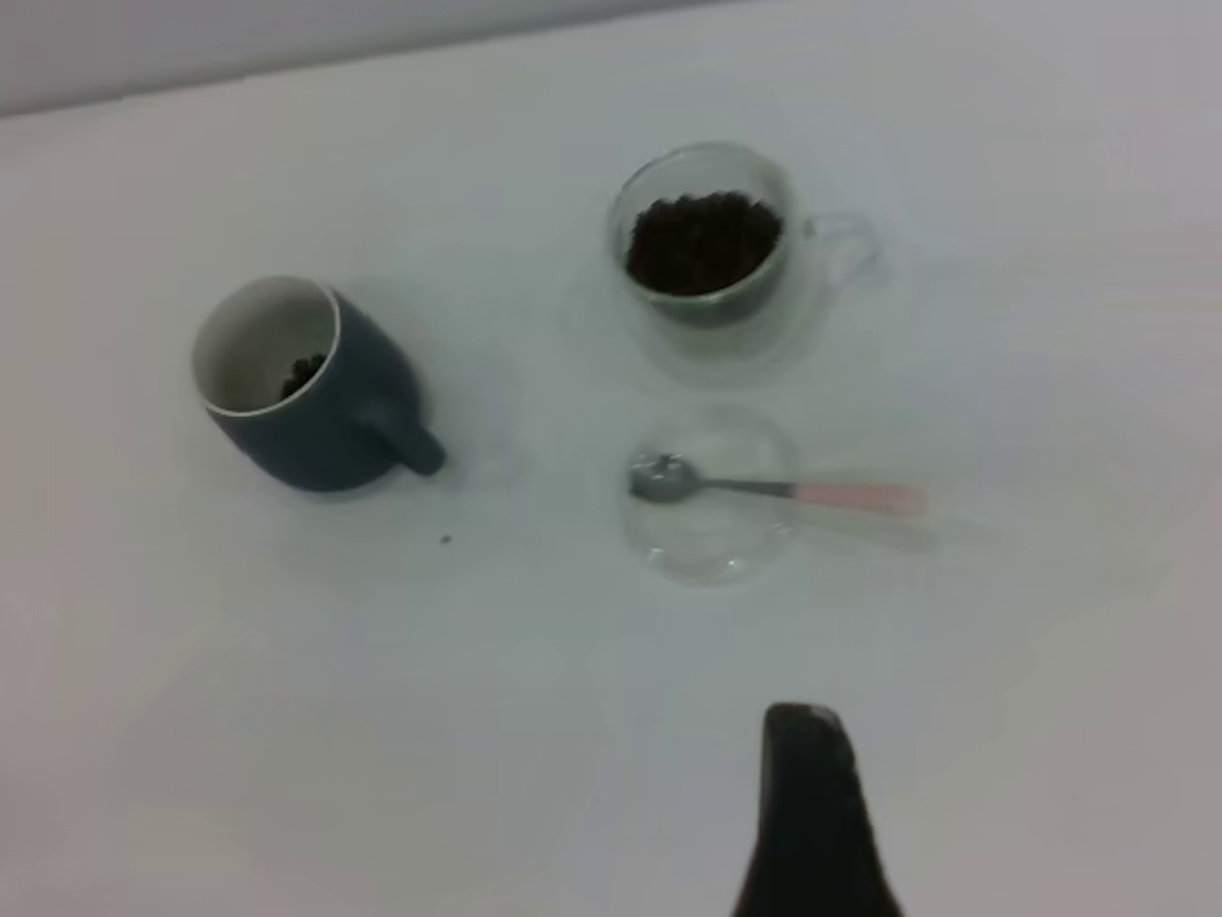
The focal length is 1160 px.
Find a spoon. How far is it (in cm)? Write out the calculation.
Pixel: (659, 476)
Opposite edges: (631, 476), (921, 493)
Apparent span = sqrt((921 - 631)^2 + (493 - 476)^2) = 290 px
Real span ≈ 13.3 cm
Depth = focal length * real span / apparent span = 1160 * 13.3 / 290 = 53.2 cm
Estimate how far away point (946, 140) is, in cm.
58.9
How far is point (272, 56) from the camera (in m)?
0.757
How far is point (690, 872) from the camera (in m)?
0.477
